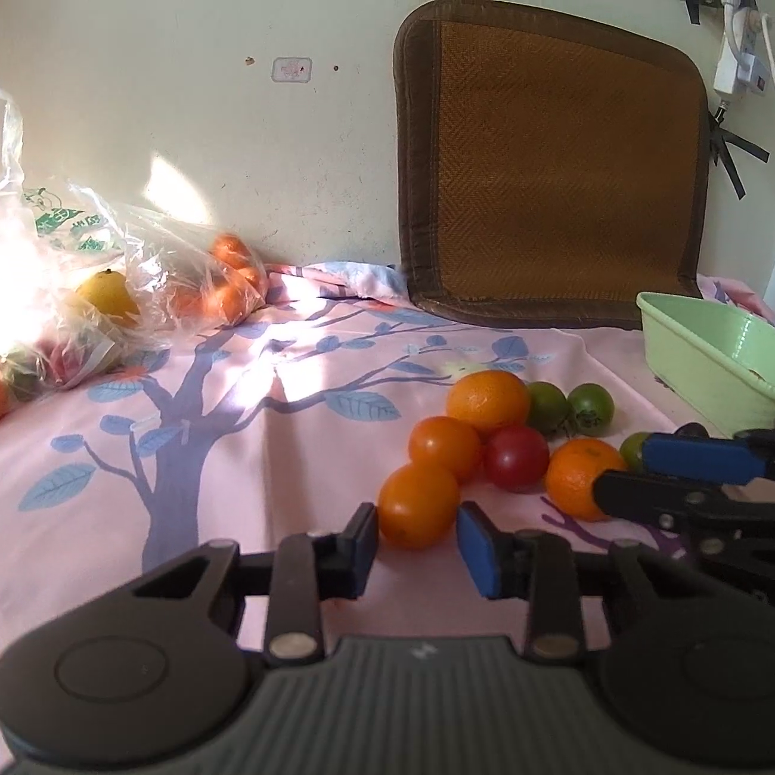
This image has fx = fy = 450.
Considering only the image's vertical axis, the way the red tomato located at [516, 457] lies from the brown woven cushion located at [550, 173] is down.
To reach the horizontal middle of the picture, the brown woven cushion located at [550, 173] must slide left.
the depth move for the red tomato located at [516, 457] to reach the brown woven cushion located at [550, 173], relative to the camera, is farther
